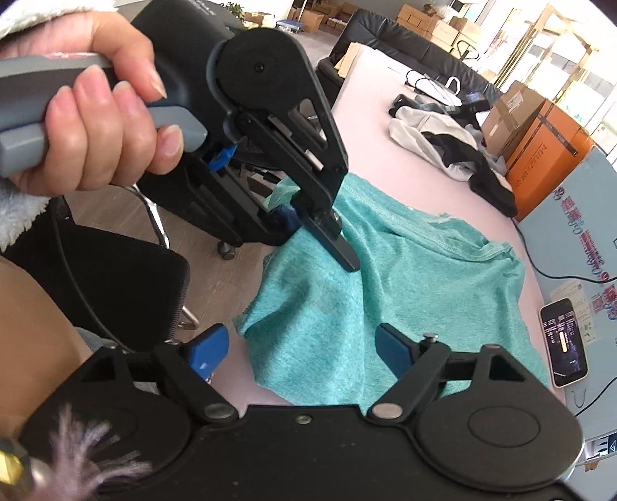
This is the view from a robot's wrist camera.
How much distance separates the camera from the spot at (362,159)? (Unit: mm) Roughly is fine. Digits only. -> 410
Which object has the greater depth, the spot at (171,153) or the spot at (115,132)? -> spot at (171,153)
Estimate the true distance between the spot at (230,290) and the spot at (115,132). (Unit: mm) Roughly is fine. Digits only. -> 990
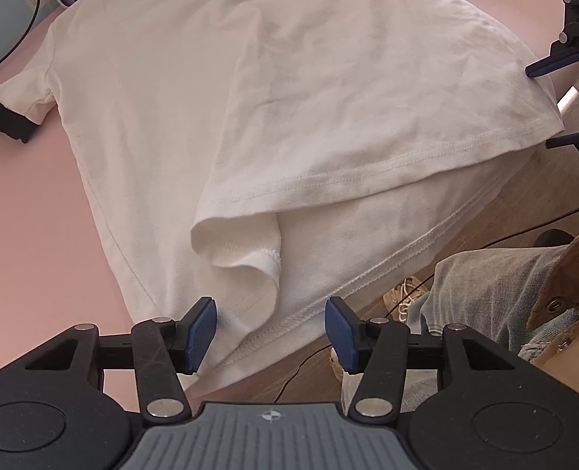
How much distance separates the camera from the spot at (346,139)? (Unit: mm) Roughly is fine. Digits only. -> 194
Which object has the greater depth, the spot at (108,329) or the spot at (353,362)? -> spot at (108,329)
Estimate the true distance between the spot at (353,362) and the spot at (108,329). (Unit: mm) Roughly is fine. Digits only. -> 145
